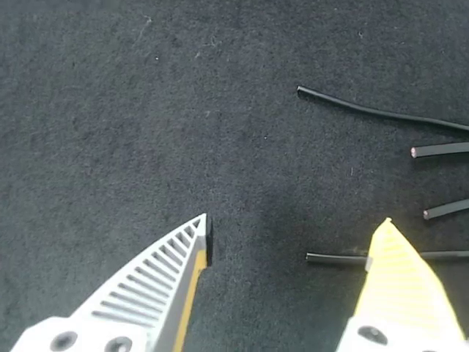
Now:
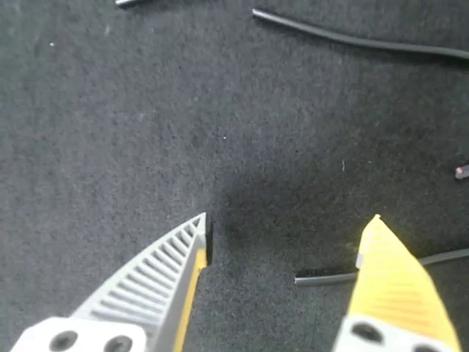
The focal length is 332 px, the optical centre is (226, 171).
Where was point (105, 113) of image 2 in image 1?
[182, 108]
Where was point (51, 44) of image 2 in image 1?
[156, 58]
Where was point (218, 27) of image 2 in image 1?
[273, 64]
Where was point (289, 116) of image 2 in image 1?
[315, 129]
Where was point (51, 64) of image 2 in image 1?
[153, 71]
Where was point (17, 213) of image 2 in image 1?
[95, 171]
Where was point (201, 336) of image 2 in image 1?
[218, 299]
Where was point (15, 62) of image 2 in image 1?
[128, 65]
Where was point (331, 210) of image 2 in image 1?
[340, 203]
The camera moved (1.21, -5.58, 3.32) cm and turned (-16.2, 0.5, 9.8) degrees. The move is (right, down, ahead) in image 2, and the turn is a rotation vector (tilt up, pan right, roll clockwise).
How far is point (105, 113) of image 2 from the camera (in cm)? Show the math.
In image 1: (182, 108)
Lens distortion: small
Corrected for the turn = (182, 108) rotated by (16.2, -0.5, -9.8) degrees = (155, 13)
Shift in y = 13 - 113 = -100 px
Pixels from centre = 13 - 171 = -158 px
Depth = (focal length · move down - pixels from centre · move ahead) / shift = (332 · (-5.58) - (-158) · 3.32) / (-100) = (-1852.56 - (-524.56)) / (-100) = -1328 / (-100) = 13.3 cm
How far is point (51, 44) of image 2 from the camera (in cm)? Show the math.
In image 1: (156, 58)
Lens distortion: small
Corrected for the turn = (156, 58) rotated by (16.2, -0.5, -9.8) degrees = (112, -44)
Shift in y = -44 - 44 = -88 px
Pixels from centre = -44 - 171 = -215 px
Depth = (focal length · move down - pixels from centre · move ahead) / shift = (332 · (-5.58) - (-215) · 3.32) / (-88) = (-1852.56 - (-713.8)) / (-88) = -1138.76 / (-88) = 12.9 cm
